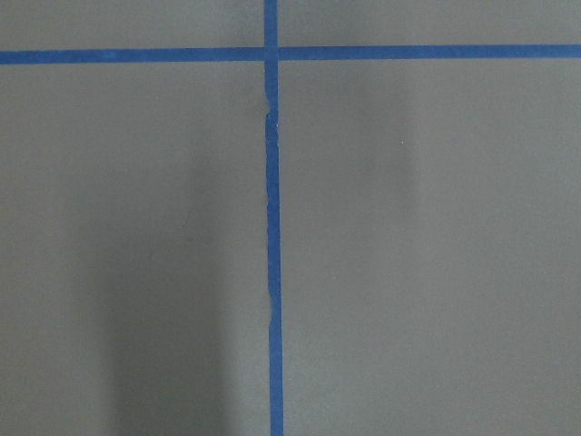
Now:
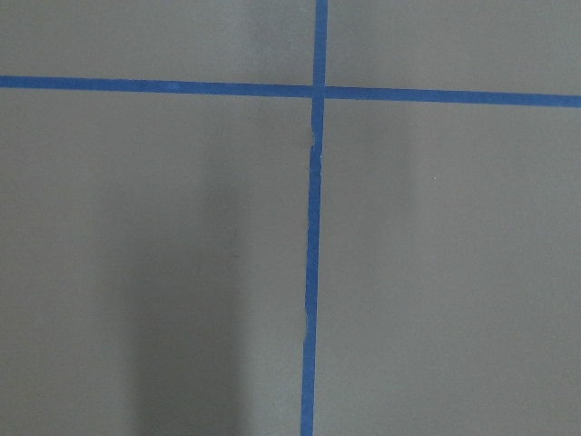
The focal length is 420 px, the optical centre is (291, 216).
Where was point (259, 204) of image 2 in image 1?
[212, 181]
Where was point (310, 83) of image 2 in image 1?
[262, 44]
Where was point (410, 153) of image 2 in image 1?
[374, 116]
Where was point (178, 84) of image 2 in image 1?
[115, 53]
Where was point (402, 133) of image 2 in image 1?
[365, 96]
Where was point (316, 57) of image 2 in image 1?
[266, 15]
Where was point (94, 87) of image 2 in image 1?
[23, 60]
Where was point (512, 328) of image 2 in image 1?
[490, 299]
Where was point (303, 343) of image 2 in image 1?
[268, 328]
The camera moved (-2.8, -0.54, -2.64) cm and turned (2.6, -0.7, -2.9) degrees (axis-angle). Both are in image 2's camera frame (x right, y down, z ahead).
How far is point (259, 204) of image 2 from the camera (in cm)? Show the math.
Match in image 1: (212, 181)
Lens distortion: small
Corrected for the turn = (212, 181) rotated by (-2.6, 0.7, 2.9) degrees = (219, 196)
Parallax in x = 219 - 259 = -40 px
Pixels from centre = 219 - 291 = -72 px
Depth = (focal length × move right - pixels from centre × move ahead) / parallax = (420 × (-2.8) - (-72) × (-2.64)) / (-40) = (-1176 - 190.08) / (-40) = -1366.08 / (-40) = 34.2 cm
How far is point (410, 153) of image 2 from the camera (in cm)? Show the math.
Match in image 1: (374, 116)
Lens distortion: small
Corrected for the turn = (374, 116) rotated by (-2.6, 0.7, 2.9) degrees = (383, 140)
Parallax in x = 383 - 410 = -27 px
Pixels from centre = 383 - 291 = 92 px
Depth = (focal length × move right - pixels from centre × move ahead) / parallax = (420 × (-2.8) - 92 × (-2.64)) / (-27) = (-1176 - (-242.88)) / (-27) = -933.12 / (-27) = 34.6 cm
